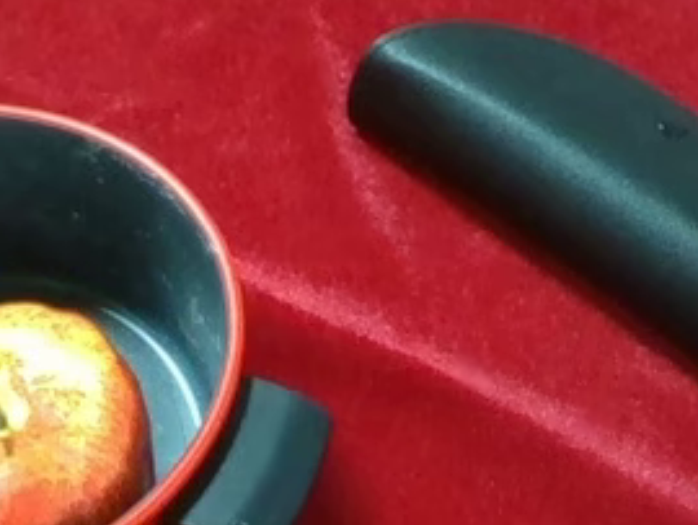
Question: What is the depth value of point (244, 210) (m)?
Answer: 0.461

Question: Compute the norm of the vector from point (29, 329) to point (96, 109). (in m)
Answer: 0.139

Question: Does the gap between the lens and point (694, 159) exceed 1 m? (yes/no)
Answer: No

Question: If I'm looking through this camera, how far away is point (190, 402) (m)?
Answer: 0.395

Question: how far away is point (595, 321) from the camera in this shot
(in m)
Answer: 0.443

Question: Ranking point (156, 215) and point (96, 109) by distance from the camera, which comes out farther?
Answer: point (96, 109)

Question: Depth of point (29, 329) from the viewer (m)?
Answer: 0.357

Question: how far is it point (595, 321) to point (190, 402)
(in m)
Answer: 0.120

